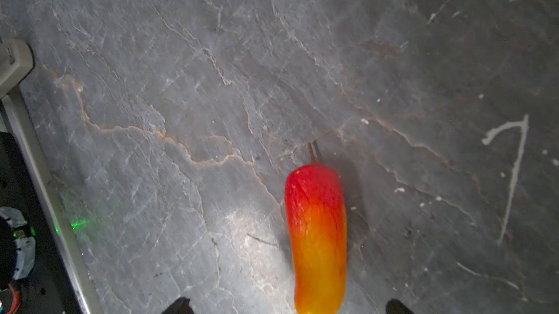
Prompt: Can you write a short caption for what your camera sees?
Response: A red-to-yellow, chili-shaped object with a short stem lies on a grey veined surface.

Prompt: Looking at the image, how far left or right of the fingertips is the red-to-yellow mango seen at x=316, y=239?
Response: right: 0.014 m

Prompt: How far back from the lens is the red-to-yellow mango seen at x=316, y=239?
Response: 0.118 m

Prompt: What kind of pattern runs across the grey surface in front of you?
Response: Marble-like veins

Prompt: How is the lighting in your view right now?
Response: It is rather dim overall, with a soft bright reflection on the surface near the bottom centre.

